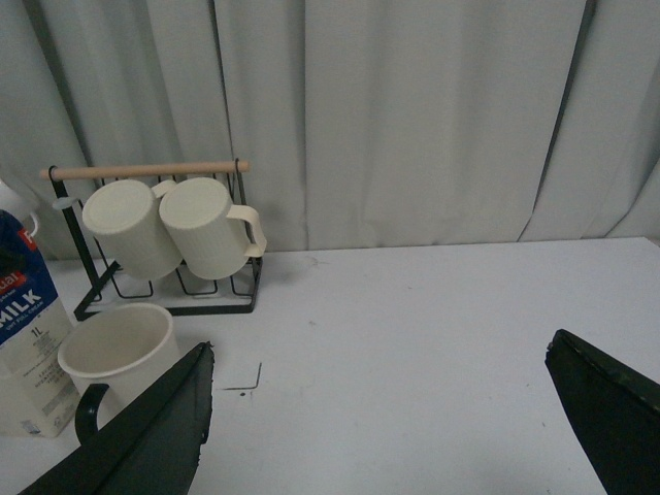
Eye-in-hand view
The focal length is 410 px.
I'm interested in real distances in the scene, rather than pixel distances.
* **point (71, 364) → point (173, 457) length:** 32.8cm.
* **point (310, 330) / point (452, 475) distance:** 22.1cm.
* **can see the cup:** Yes.
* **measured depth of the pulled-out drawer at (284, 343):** No pulled-out drawer in view.
